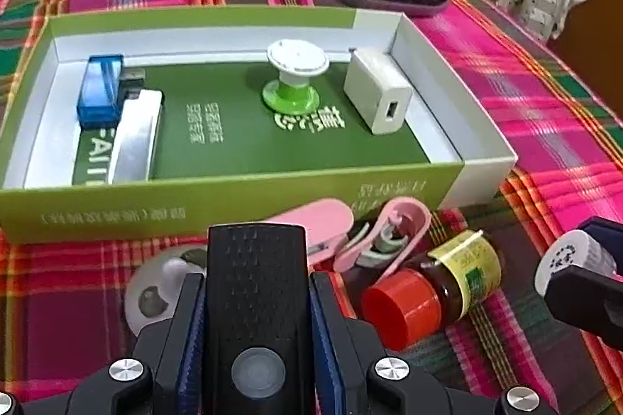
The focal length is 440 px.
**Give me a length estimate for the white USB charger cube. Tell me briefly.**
Around 5.1 cm long.

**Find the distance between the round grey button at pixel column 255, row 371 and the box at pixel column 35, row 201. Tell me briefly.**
Somewhere around 10.7 cm.

